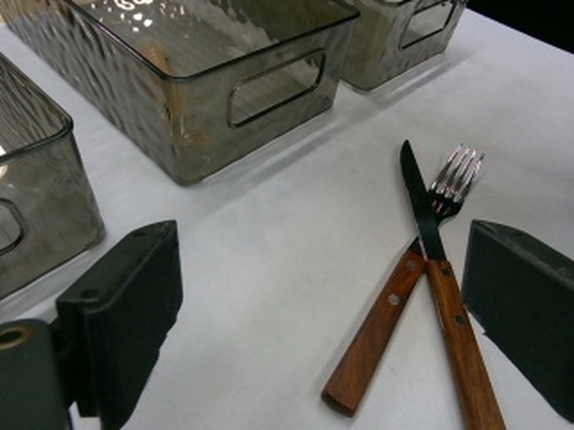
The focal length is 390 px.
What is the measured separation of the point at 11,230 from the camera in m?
0.207

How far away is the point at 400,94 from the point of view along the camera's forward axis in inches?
13.62

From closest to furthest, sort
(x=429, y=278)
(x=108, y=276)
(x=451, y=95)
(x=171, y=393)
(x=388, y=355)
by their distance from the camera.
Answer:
(x=108, y=276)
(x=171, y=393)
(x=388, y=355)
(x=429, y=278)
(x=451, y=95)

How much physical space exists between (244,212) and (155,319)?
158 mm

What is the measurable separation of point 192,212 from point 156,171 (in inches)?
1.64

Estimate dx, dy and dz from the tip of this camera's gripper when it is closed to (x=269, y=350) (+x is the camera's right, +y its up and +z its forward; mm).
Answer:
(-19, -57, 73)

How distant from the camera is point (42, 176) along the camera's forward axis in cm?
15.8

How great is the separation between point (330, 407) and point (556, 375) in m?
0.120

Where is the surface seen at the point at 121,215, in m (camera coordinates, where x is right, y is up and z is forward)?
(-0.095, -0.001, 0.225)

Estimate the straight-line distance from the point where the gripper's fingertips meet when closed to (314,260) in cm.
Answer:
11.0

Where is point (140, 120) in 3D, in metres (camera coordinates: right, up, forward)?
(-0.088, 0.057, 0.235)

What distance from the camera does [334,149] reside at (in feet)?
0.938

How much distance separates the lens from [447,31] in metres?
0.377

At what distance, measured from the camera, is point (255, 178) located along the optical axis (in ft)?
0.846

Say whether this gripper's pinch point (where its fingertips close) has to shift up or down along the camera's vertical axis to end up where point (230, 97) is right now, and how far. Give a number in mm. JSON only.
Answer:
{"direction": "up", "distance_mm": 73}

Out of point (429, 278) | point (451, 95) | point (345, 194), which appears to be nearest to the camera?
point (429, 278)

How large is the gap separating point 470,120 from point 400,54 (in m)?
0.084

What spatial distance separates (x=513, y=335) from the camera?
0.266 ft

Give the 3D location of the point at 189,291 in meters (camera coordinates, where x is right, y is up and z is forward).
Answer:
(-0.050, -0.039, 0.200)

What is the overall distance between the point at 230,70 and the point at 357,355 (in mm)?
155

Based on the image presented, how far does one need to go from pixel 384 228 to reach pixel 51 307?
7.34 inches

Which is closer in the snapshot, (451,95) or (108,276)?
(108,276)

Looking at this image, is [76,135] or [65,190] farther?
[76,135]

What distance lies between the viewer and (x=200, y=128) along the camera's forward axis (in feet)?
0.709

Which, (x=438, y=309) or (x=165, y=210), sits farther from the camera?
(x=165, y=210)

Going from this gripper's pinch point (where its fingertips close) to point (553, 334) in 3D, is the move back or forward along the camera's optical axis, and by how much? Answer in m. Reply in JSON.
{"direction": "back", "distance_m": 0.042}

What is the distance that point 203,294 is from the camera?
0.200m
